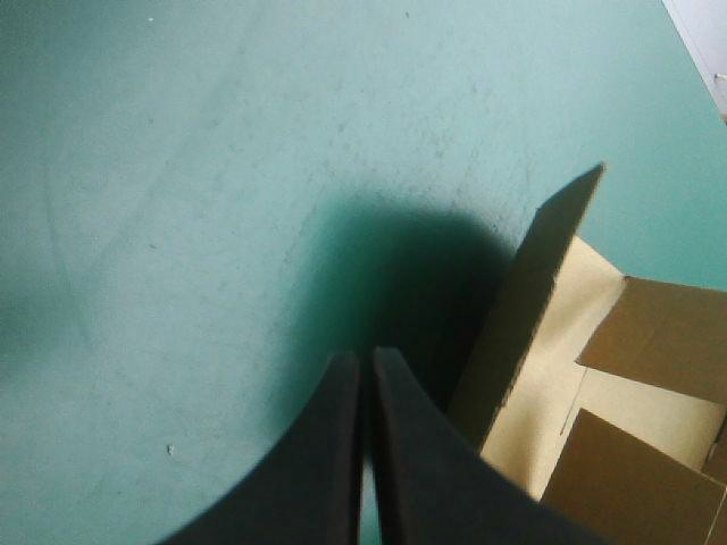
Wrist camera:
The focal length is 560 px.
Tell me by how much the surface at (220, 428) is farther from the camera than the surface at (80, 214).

approximately 3.6 centimeters

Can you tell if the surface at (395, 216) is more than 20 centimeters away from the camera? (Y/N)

Y

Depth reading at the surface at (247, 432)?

approximately 26.2 centimeters

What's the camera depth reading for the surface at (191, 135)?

approximately 24.5 centimeters

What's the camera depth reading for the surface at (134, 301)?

approximately 23.1 centimeters

